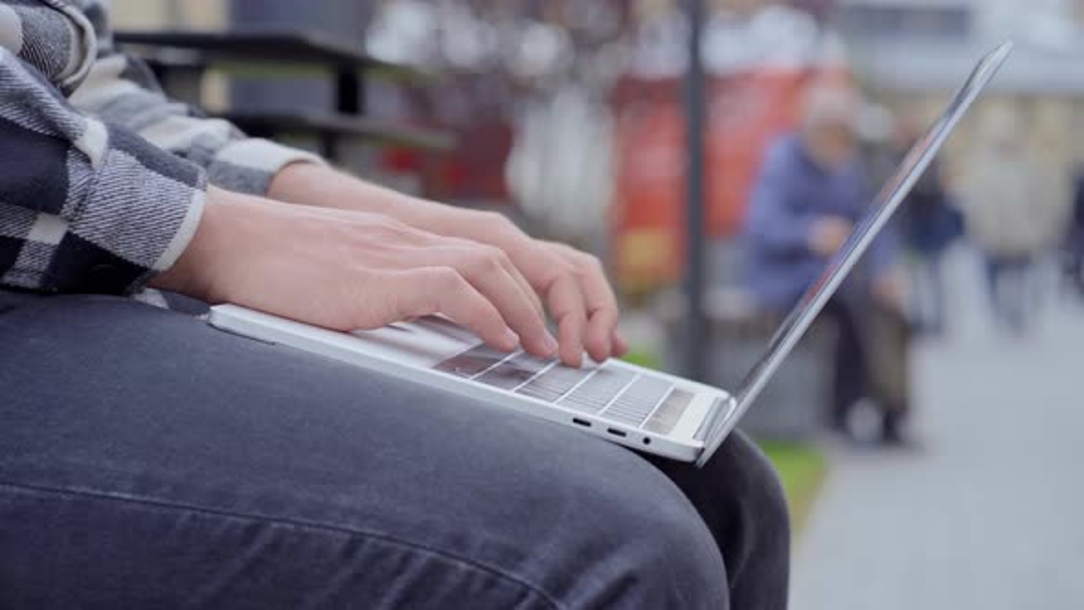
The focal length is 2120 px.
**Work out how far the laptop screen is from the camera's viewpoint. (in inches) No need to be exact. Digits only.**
36

